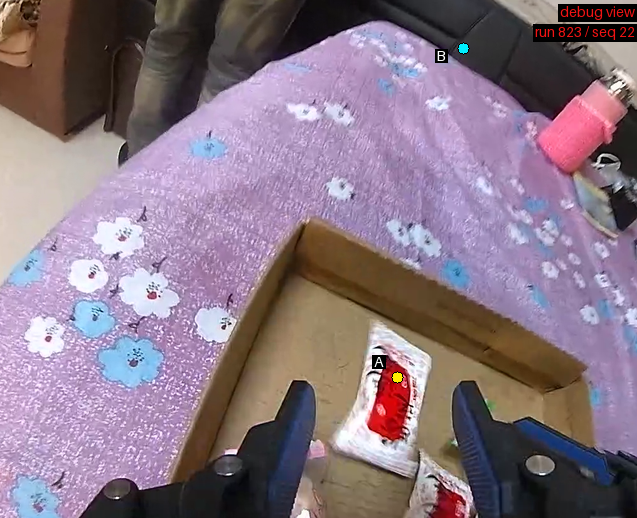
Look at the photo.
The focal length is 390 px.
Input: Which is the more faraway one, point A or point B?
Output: Point B sits farther back.
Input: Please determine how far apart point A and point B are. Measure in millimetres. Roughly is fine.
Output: Looks like 1350 millimetres.
